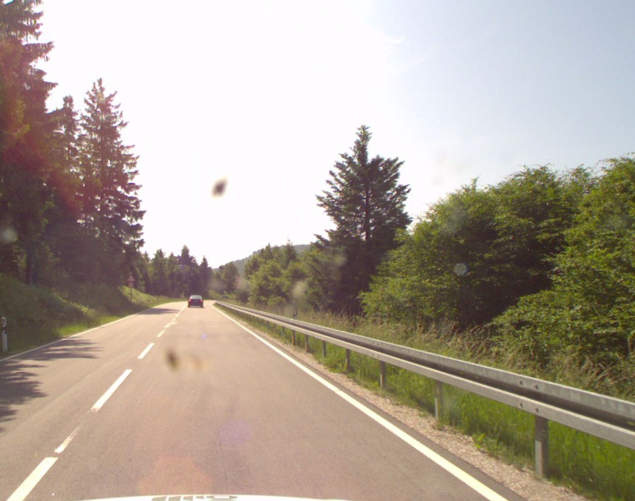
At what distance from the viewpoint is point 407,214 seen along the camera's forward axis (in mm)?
38639

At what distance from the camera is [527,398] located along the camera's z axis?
16.9 feet

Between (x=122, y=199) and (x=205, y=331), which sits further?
(x=122, y=199)

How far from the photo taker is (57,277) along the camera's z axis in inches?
1721

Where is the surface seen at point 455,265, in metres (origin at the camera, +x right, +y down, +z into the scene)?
(4.58, 0.59, 20.66)

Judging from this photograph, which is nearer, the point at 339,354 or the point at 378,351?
the point at 378,351

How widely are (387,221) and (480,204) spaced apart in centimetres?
1818

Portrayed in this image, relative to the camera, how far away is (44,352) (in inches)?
529

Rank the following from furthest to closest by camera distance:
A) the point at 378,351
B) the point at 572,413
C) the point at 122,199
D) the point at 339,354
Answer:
the point at 122,199 → the point at 339,354 → the point at 378,351 → the point at 572,413

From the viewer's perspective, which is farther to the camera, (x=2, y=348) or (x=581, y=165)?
(x=581, y=165)

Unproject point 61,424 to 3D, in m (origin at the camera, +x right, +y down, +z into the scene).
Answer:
(-2.92, 1.97, 5.55)

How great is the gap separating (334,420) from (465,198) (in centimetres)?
1678

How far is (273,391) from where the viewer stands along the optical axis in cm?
822

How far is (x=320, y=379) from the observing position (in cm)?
956

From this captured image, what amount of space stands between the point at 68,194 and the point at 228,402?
38.1m

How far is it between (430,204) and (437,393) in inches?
647

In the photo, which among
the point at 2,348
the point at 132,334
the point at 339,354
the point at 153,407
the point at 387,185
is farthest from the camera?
the point at 387,185

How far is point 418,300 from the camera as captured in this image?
80.3 ft

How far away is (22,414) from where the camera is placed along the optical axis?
6.03m

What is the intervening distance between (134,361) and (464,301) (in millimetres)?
13445

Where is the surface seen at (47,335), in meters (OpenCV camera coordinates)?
(-9.92, 3.09, 18.01)

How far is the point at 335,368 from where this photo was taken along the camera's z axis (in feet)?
35.9

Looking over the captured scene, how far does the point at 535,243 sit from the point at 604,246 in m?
4.58
